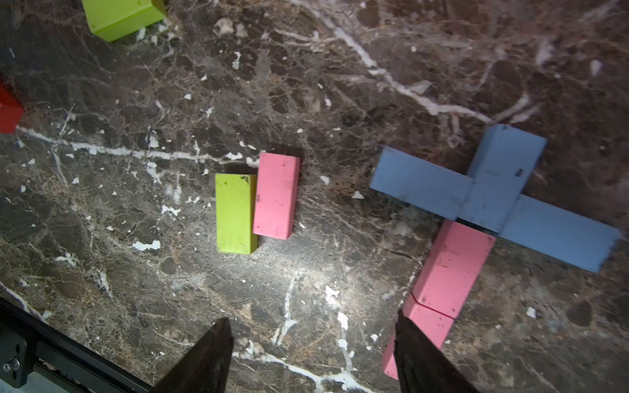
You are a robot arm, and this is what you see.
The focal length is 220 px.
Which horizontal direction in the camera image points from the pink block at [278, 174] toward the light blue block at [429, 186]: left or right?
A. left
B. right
B
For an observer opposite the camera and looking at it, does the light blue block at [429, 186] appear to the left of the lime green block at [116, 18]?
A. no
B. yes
B
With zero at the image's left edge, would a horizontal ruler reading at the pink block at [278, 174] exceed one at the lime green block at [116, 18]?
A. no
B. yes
B
